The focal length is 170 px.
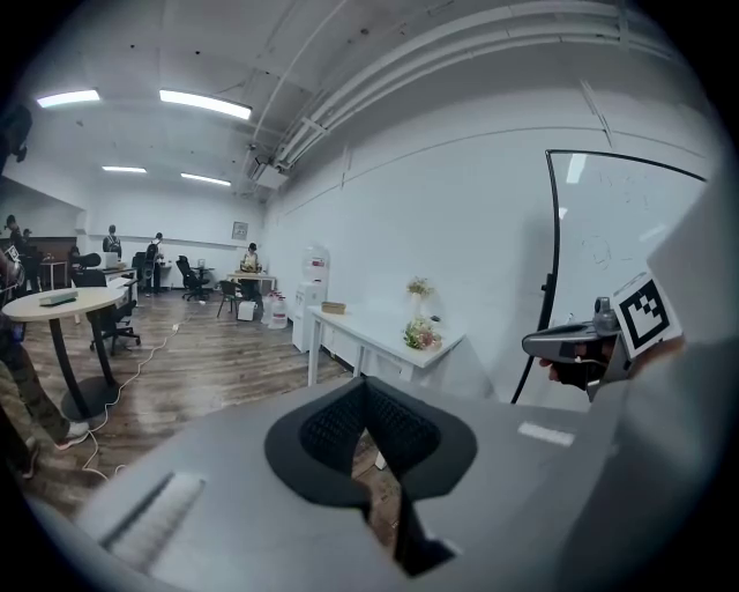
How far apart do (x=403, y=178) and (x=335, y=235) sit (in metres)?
1.030

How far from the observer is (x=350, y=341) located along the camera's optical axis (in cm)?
179.4

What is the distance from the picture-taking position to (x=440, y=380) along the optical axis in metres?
1.101

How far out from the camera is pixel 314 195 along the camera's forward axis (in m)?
2.551

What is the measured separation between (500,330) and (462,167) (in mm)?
1134

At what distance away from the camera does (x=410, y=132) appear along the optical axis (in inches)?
51.46

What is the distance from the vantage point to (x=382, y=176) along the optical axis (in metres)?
1.544

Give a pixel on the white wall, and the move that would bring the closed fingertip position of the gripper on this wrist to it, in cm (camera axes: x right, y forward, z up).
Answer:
(462, 220), offset (64.8, 92.4, 53.4)

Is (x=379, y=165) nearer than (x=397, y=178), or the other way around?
(x=397, y=178)

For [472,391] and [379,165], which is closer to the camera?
[472,391]

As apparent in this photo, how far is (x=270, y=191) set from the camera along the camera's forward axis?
4487 millimetres

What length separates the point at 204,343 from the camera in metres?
1.662

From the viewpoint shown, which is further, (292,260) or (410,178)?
(292,260)

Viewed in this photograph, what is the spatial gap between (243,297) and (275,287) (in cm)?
82.6

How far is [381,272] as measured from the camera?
153.1cm

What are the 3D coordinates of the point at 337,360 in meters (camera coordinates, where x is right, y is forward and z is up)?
(-0.305, 1.947, -0.788)

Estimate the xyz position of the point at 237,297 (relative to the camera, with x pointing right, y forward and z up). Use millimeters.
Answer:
(-2285, 2770, -100)

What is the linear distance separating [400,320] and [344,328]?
16.19 inches
